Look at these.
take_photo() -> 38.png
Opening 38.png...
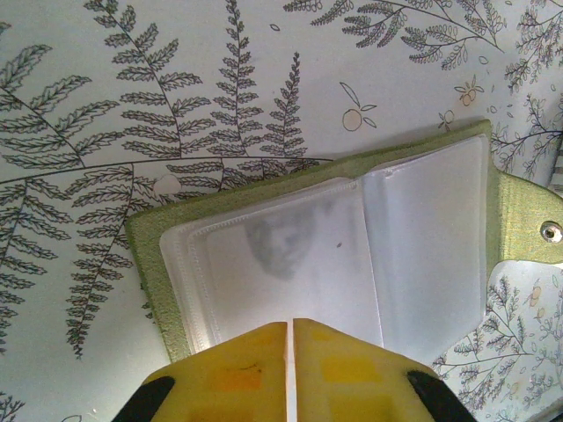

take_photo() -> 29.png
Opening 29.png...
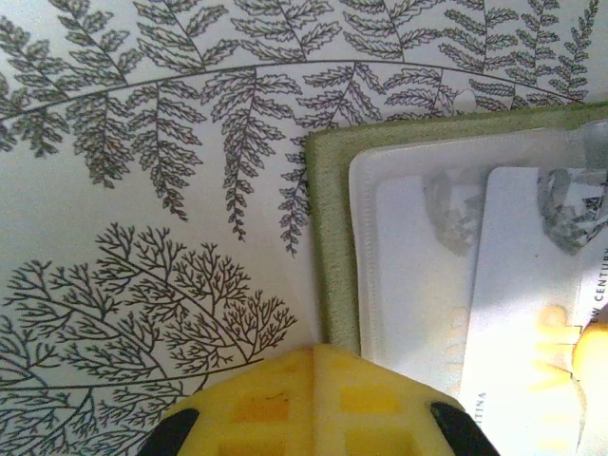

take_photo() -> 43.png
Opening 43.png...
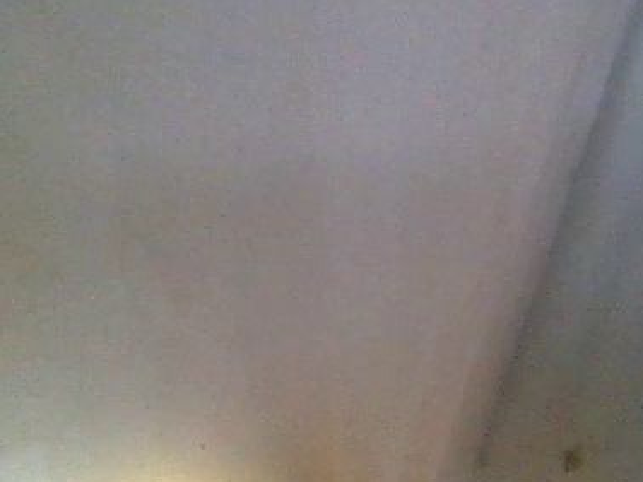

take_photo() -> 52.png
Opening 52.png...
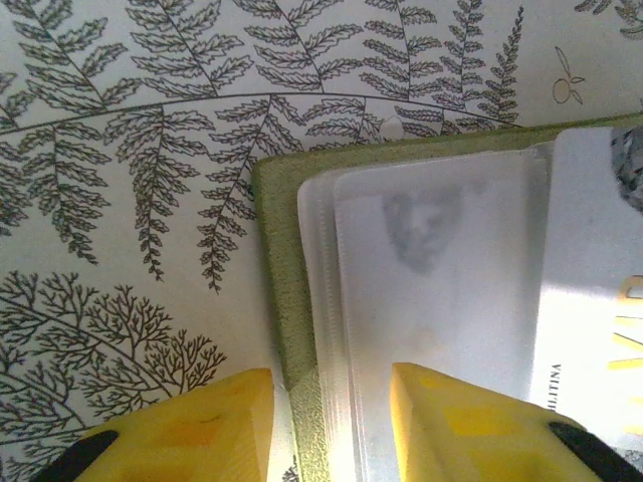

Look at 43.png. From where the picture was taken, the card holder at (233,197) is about 92 millimeters away.
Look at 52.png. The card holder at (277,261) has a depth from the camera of 91 millimeters.
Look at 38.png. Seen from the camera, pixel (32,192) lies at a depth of 84 millimeters.
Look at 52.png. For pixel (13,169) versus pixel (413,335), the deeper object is pixel (413,335).
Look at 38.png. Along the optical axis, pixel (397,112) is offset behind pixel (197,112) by 34 millimeters.
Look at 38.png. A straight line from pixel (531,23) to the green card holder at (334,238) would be 145 millimeters long.
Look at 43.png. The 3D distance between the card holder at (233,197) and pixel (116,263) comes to 19 millimeters.
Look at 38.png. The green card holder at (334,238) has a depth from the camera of 114 millimeters.
